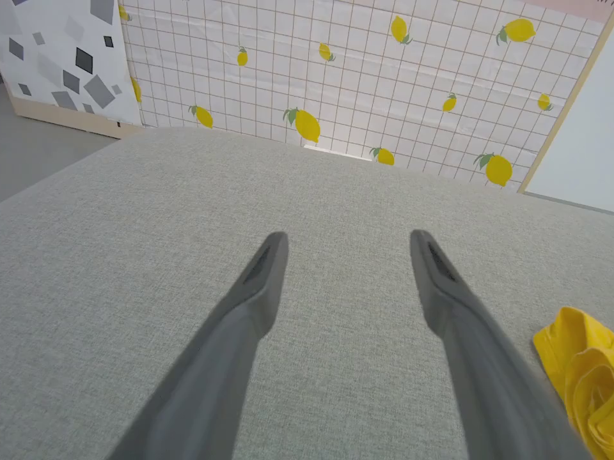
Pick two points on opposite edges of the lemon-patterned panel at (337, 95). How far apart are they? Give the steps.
Physical size ≈ 125.8 cm
Endpoints: (141, 95), (570, 95)
Apparent size = 570 - 141 = 429 px
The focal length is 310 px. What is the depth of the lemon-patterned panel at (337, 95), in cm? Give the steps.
Depth = focal length * physical size / apparent size = 310 * 125.8 / 429 = 90.9 cm
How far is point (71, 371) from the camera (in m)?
0.171
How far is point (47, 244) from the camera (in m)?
0.241
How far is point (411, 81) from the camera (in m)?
0.834
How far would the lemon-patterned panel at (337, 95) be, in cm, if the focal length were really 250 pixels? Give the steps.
Depth = focal length * physical size / apparent size = 250 * 125.8 / 429 = 73.3 cm
